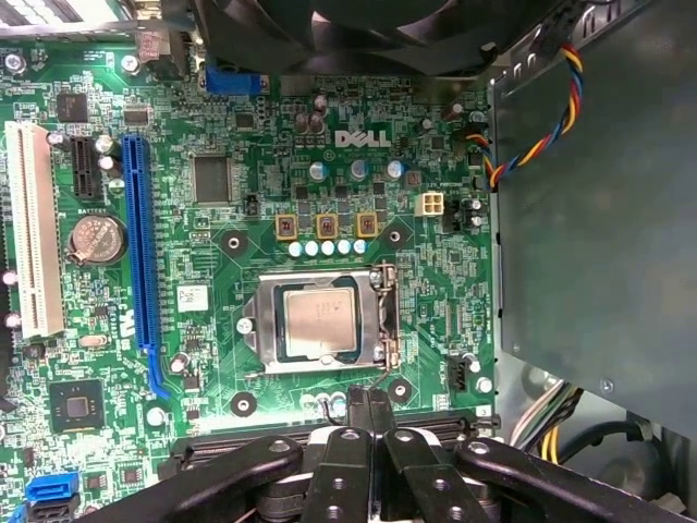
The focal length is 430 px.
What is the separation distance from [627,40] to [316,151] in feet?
0.406

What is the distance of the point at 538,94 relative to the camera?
0.185 meters

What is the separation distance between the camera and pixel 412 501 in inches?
3.34

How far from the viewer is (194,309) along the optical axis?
7.72 inches

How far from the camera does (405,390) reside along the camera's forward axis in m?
0.213

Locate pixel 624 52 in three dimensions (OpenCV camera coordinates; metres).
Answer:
(0.090, -0.070, 0.138)

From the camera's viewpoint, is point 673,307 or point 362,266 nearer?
point 673,307

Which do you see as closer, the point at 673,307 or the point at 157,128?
the point at 673,307

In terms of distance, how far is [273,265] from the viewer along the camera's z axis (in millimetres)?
201

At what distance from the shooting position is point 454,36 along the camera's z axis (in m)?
0.139

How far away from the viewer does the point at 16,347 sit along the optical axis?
0.185 m

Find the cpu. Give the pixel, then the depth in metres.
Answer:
[318,323], 0.199 metres

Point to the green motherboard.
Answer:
(273, 196)

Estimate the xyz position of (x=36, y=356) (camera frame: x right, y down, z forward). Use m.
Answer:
(-0.133, 0.037, 0.183)

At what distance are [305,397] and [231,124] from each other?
0.131 metres

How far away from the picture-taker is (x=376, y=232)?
7.83 inches

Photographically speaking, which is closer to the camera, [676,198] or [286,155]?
[676,198]

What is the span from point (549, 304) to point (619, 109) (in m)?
0.082

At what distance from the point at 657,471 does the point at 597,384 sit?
144 mm
